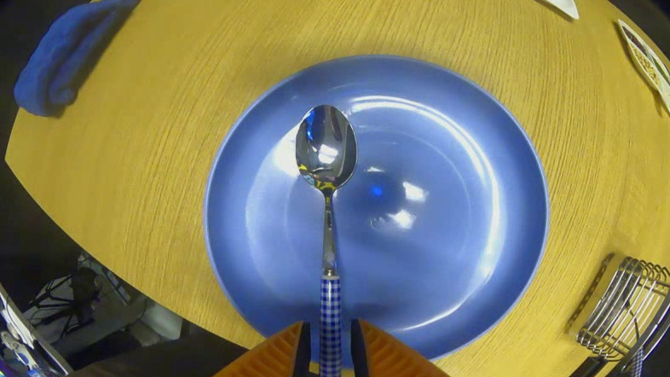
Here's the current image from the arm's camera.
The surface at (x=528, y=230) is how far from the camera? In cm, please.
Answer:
14.5
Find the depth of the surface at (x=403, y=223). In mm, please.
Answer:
170
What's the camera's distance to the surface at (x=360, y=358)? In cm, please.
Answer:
9.7
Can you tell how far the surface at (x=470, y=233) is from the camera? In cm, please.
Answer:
16.6
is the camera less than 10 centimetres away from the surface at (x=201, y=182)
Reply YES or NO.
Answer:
NO
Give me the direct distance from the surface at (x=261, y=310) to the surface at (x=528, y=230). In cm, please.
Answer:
17.9
